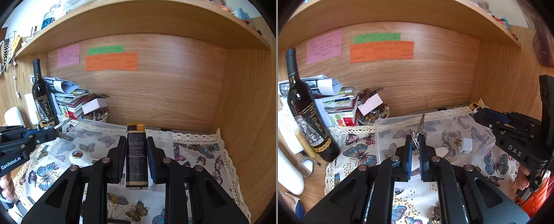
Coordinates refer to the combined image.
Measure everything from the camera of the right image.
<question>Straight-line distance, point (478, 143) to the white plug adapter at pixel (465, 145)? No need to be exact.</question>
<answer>Straight line: 83 mm.</answer>
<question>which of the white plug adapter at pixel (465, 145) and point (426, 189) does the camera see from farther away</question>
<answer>Farther: the white plug adapter at pixel (465, 145)</answer>
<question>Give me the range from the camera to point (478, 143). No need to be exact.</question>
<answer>Roughly 283 mm from the viewpoint.</answer>
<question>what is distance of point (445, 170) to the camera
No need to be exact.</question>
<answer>63 mm or so.</answer>
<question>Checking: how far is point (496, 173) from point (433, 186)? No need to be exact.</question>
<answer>I get 181 mm.</answer>
